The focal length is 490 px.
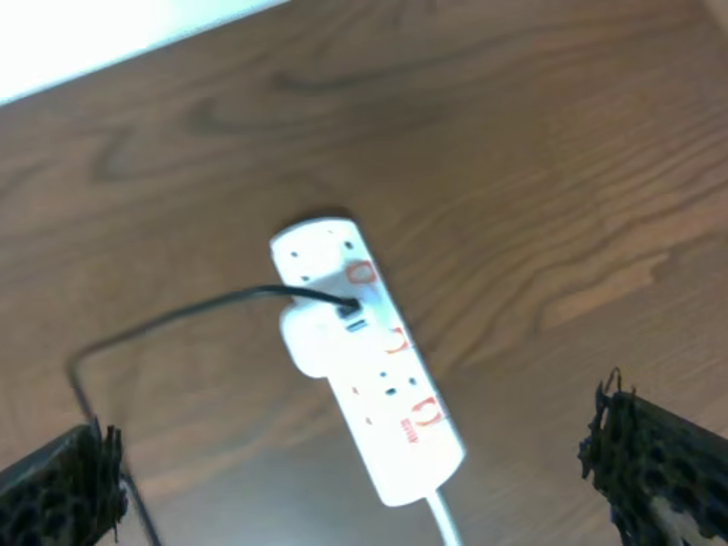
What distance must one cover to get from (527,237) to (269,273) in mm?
213

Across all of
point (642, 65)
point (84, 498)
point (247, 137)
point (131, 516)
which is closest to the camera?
point (84, 498)

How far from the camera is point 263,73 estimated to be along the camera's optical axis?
16.69 inches

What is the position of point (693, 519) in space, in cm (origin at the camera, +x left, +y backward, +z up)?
(-4.3, -6.6, -3.2)

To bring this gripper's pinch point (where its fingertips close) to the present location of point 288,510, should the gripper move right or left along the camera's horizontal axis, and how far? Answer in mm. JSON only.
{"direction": "left", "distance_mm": 49}

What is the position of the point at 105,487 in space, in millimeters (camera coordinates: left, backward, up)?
(52, -95, -43)

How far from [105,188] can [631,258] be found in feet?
1.427

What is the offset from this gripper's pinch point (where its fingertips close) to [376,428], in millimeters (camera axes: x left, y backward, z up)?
(-14, -254, -75)

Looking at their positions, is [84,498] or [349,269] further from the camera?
[349,269]

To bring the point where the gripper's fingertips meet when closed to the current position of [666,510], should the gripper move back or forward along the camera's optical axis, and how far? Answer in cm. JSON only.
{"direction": "back", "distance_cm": 2.5}

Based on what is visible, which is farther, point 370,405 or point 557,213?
point 557,213

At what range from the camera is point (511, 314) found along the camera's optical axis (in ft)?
1.309

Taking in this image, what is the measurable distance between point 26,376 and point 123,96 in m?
0.242

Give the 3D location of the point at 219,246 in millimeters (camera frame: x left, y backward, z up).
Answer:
(116, -389, 21)

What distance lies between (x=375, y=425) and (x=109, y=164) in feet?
0.980

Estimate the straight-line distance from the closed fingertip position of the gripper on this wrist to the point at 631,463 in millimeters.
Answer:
50

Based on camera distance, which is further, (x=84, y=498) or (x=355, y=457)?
(x=355, y=457)

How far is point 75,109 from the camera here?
40.4 cm

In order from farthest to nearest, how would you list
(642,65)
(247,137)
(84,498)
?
(642,65), (247,137), (84,498)

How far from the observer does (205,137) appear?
0.407 meters

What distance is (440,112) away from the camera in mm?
431

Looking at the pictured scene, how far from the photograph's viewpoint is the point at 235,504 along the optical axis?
0.351 m

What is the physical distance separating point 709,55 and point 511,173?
0.221 m

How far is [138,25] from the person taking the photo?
0.391 meters

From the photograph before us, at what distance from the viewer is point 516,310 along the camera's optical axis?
1.312 ft

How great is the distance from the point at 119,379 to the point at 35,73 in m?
0.262

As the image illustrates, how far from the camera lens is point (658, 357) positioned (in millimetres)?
398
